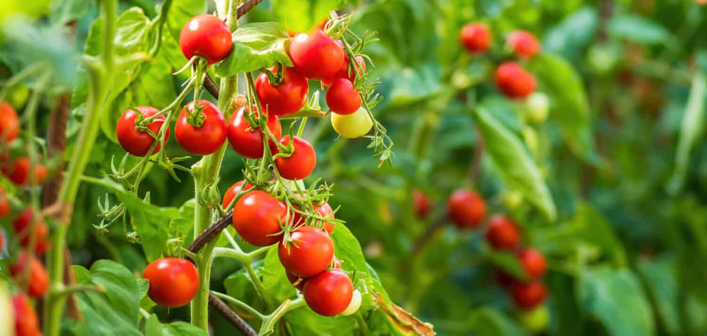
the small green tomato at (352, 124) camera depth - 62.3 centimeters
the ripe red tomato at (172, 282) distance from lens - 58.7 centimeters
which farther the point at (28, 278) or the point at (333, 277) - the point at (333, 277)
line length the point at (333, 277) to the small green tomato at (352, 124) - 8.9 centimeters
